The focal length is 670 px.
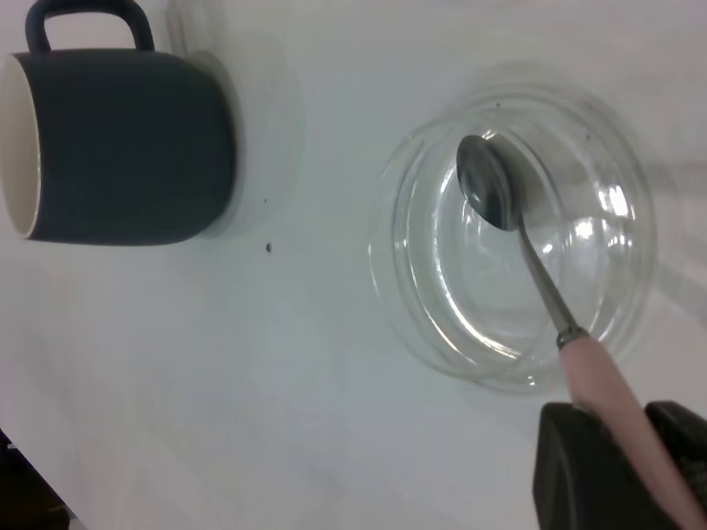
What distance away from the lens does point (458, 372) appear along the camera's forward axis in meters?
0.221

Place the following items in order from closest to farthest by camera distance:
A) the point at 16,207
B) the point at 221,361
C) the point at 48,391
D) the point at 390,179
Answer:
the point at 390,179, the point at 16,207, the point at 221,361, the point at 48,391

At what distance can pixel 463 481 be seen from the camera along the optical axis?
226 mm

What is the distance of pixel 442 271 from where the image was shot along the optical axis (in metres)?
0.221

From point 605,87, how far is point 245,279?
195 millimetres

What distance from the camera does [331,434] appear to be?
0.281m

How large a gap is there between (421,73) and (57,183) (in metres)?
0.146

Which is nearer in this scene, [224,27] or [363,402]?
[363,402]

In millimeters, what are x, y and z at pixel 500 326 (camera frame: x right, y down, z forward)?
(47, 17, 205)

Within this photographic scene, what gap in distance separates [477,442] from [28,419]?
0.624m

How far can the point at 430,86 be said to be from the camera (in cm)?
21.6

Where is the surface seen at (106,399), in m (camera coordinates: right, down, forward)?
(-0.178, 0.094, 0.499)

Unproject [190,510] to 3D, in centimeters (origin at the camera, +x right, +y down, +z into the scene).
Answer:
(-9.4, 14.3, 40.4)

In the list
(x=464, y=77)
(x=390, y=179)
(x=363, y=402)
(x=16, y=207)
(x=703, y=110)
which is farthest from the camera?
(x=16, y=207)

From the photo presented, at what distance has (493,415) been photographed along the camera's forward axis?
212 millimetres

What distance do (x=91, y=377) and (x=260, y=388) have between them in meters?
0.253

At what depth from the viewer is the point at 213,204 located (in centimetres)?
31.2

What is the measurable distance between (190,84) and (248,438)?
6.81 inches

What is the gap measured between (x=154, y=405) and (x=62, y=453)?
243 mm

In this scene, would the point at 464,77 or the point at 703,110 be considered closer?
the point at 703,110

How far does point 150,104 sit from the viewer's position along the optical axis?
28.2 centimetres

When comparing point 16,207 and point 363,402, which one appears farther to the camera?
point 16,207

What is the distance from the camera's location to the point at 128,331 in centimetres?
44.7
